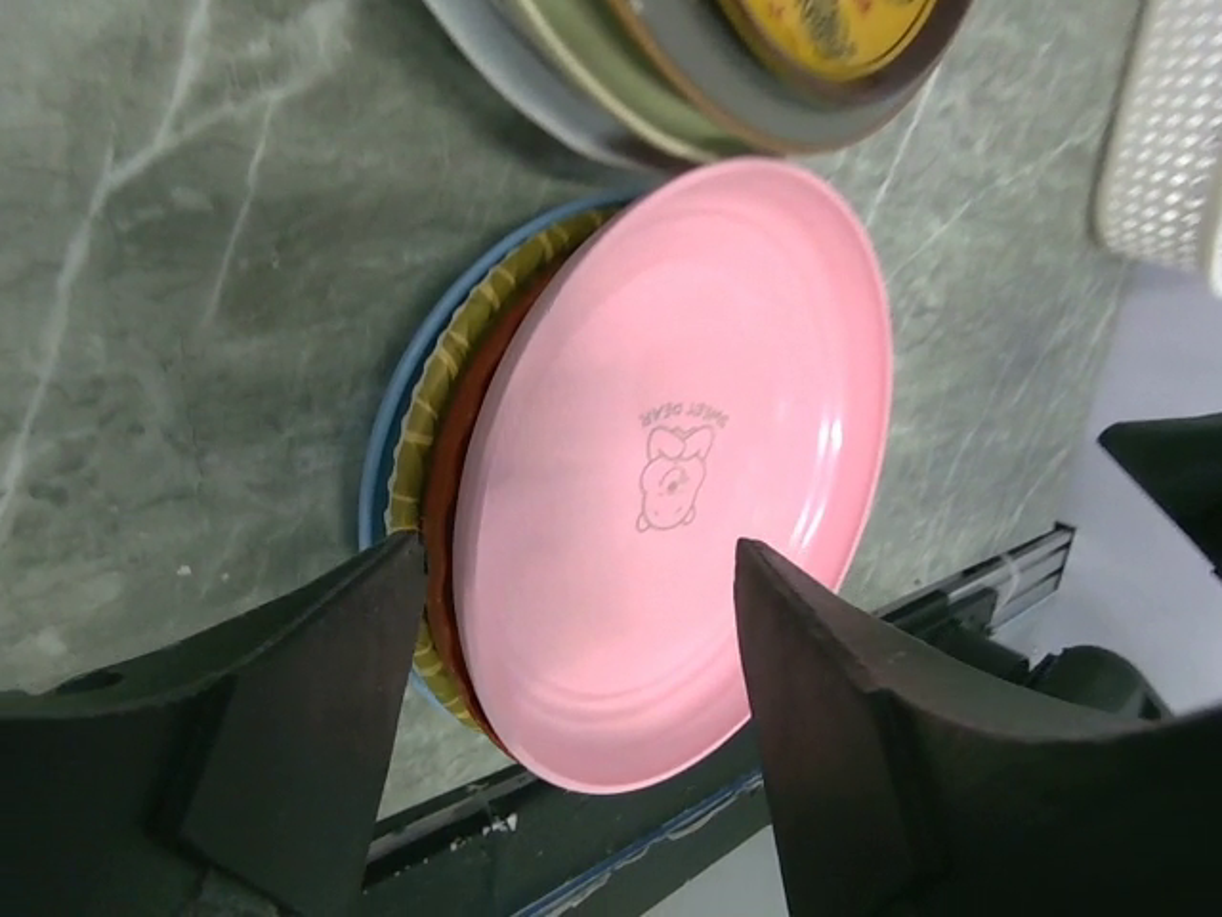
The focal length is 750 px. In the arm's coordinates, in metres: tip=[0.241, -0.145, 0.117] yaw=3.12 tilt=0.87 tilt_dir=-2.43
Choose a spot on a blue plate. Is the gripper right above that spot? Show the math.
Blue plate: at (379, 457)
Going straight down, the gripper lands at: (476, 496)
Gap right in the picture ≈ -0.005 m
Gap up in the picture ≈ -0.001 m
Picture right, in the arm's axes = (cos(yaw), sin(yaw)) = (cos(3.12), sin(3.12)) = (-1.000, 0.022)
Picture up, in the arm's axes = (-sin(yaw), cos(yaw)) = (-0.022, -1.000)
Move = gap right * picture right + gap up * picture up = -0.005 * (-1.000, 0.022) + (-0.001) * (-0.022, -1.000) = (0.005, 0.001) m
Target = tip + move = (0.241, -0.145) + (0.005, 0.001) = (0.246, -0.144) m
Distance to move = sqrt(0.005^2 + 0.001^2) = 0.005 m
Lined up (within 0.02 m)? 0.005 < 0.02, so yes
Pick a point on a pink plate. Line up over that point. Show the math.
Pink plate: at (690, 400)
Going straight down, the gripper lands at: (476, 496)
Gap right in the picture ≈ 0.090 m
Gap up in the picture ≈ 0.005 m
Picture right, in the arm's axes = (cos(yaw), sin(yaw)) = (cos(3.12), sin(3.12)) = (-1.000, 0.022)
Picture up, in the arm's axes = (-sin(yaw), cos(yaw)) = (-0.022, -1.000)
Move = gap right * picture right + gap up * picture up = 0.090 * (-1.000, 0.022) + 0.005 * (-0.022, -1.000) = (-0.090, -0.003) m
Target = tip + move = (0.241, -0.145) + (-0.090, -0.003) = (0.151, -0.148) m
Distance to move = sqrt((-0.090)^2 + (-0.003)^2) = 0.090 m
Already lined up (within 0.02 m)? 0.090 >= 0.02, so no
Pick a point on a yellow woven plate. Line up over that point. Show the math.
Yellow woven plate: at (506, 281)
Going straight down, the gripper lands at: (476, 496)
Gap right in the picture ≈ 0.024 m
Gap up in the picture ≈ 0.047 m
Picture right, in the arm's axes = (cos(yaw), sin(yaw)) = (cos(3.12), sin(3.12)) = (-1.000, 0.022)
Picture up, in the arm's axes = (-sin(yaw), cos(yaw)) = (-0.022, -1.000)
Move = gap right * picture right + gap up * picture up = 0.024 * (-1.000, 0.022) + 0.047 * (-0.022, -1.000) = (-0.025, -0.046) m
Target = tip + move = (0.241, -0.145) + (-0.025, -0.046) = (0.216, -0.191) m
Distance to move = sqrt((-0.025)^2 + (-0.046)^2) = 0.052 m
Already lined up (within 0.02 m)? 0.052 >= 0.02, so no
